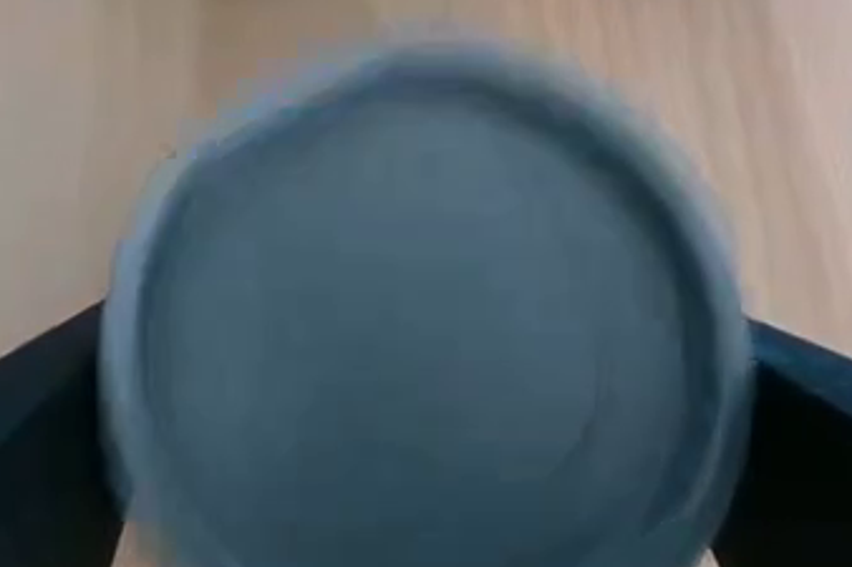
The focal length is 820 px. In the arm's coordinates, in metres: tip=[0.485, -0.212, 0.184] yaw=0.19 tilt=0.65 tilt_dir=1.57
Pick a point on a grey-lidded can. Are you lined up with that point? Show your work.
Grey-lidded can: at (427, 333)
Where the gripper would land if lowered vertically: (412, 311)
Offset right in the picture ≈ -0.004 m
Offset up in the picture ≈ -0.005 m
Picture right, in the arm's axes = (cos(yaw), sin(yaw)) = (cos(0.19), sin(0.19)) = (0.982, 0.189)
Picture up, in the arm's axes = (-sin(yaw), cos(yaw)) = (-0.189, 0.982)
Move = offset right × picture right + offset up × picture up = -0.004 × (0.982, 0.189) + (-0.005) × (-0.189, 0.982) = (-0.003, -0.006) m
Goal = tip + move = (0.485, -0.212) + (-0.003, -0.006) = (0.482, -0.218) m
Length of the move = √((-0.003)² + (-0.006)²) = 0.007 m
Lined up (within 0.02 m)? 0.007 < 0.02, so yes
